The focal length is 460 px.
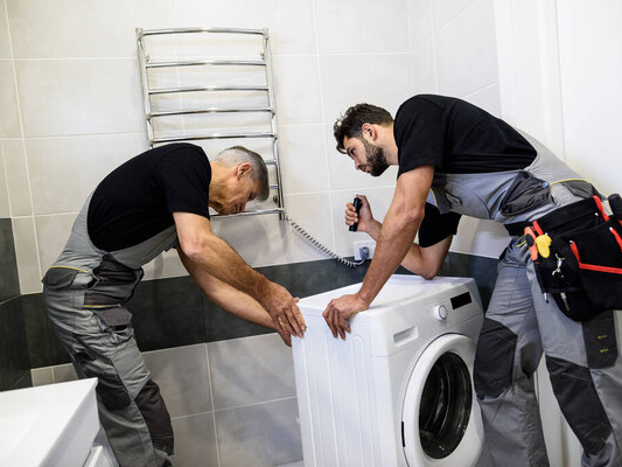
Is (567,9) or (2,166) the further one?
(2,166)

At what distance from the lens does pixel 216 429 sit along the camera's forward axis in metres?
2.25

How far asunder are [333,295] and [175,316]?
0.87 m

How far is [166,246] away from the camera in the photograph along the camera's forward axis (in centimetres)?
182

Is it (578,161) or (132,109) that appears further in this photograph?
(132,109)

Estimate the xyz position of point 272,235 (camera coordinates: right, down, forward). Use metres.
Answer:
(-0.19, 0.01, 2.29)

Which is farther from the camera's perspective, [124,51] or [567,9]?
[124,51]

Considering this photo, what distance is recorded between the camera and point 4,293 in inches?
73.6

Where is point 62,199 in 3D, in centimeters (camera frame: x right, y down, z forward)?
(-111, -15, 208)

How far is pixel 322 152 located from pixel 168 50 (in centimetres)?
86

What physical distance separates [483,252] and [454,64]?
0.84 meters

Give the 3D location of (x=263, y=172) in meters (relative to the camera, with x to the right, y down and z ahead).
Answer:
(-0.19, -0.25, 1.85)

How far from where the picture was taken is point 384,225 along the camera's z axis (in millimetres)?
1437

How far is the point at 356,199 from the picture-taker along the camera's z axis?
211 cm

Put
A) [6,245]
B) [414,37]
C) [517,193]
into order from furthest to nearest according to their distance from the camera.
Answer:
[414,37], [6,245], [517,193]

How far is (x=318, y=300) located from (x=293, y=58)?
125cm

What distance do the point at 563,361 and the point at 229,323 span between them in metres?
1.48

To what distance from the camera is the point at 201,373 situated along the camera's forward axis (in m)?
2.24

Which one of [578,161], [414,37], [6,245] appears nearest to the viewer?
[578,161]

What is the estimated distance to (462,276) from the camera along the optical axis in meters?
2.12

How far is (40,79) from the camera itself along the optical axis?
2.05 metres

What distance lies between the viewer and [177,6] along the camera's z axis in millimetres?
2138

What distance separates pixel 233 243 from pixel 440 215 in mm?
985
